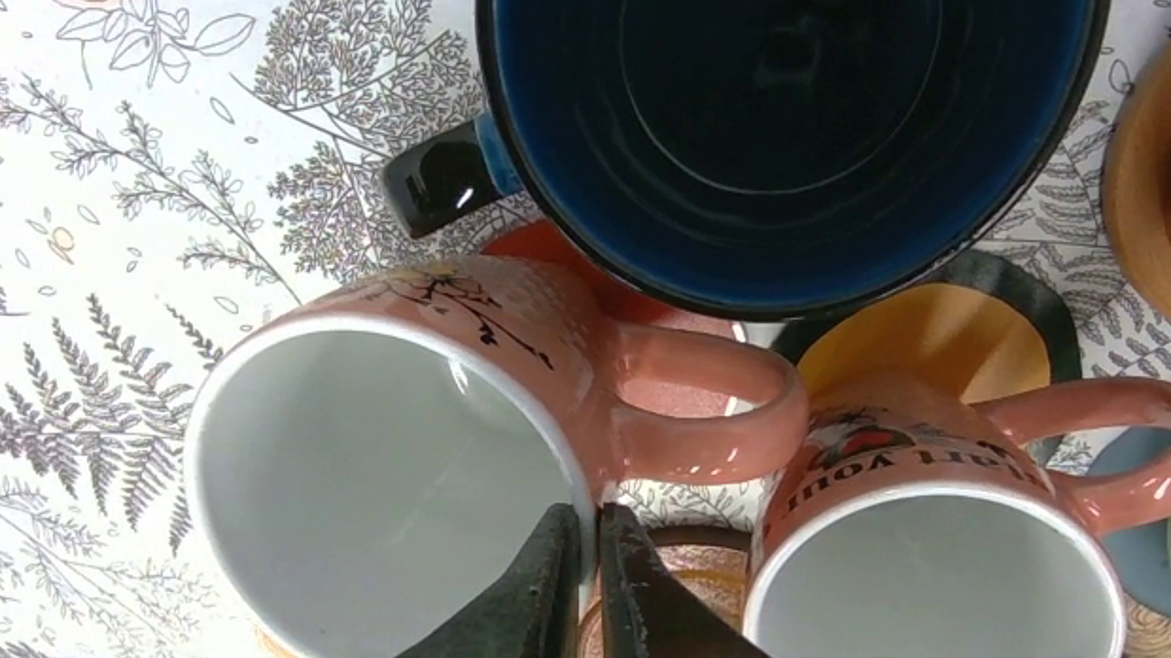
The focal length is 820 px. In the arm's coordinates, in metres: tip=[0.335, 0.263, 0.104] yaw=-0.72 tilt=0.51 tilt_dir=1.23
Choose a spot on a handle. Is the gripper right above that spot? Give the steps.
Handle: at (689, 450)
Spot straight below the gripper: (608, 475)
Offset right in the picture: about 0.015 m
Offset up in the picture: about 0.005 m
Picture right, in the arm's axes = (cos(yaw), sin(yaw)) = (cos(-0.72), sin(-0.72)) = (0.752, -0.659)
Picture up, in the arm's axes = (-sin(yaw), cos(yaw)) = (0.659, 0.752)
Move = offset right * picture right + offset up * picture up = 0.015 * (0.752, -0.659) + 0.005 * (0.659, 0.752) = (0.015, -0.006) m
Goal = tip + move = (0.335, 0.263) + (0.015, -0.006) = (0.350, 0.257) m
Length of the move = sqrt(0.015^2 + (-0.006)^2) = 0.016 m
Lined up (within 0.02 m)? 0.016 < 0.02, so yes
